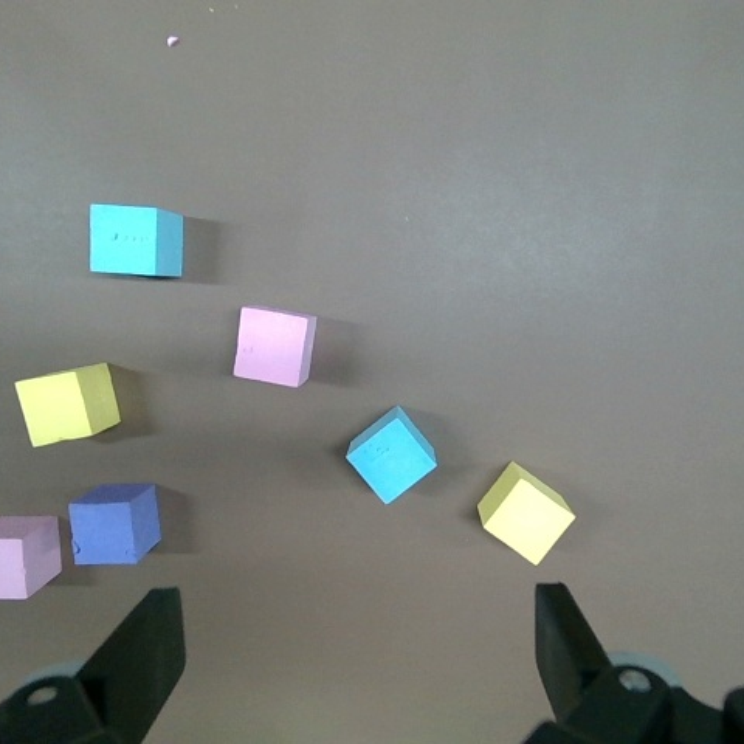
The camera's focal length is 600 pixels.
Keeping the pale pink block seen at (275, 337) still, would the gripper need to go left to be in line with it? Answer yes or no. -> Yes.
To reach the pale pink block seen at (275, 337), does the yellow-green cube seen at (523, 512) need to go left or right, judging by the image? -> Left.
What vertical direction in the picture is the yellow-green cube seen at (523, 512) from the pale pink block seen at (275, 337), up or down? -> Down.
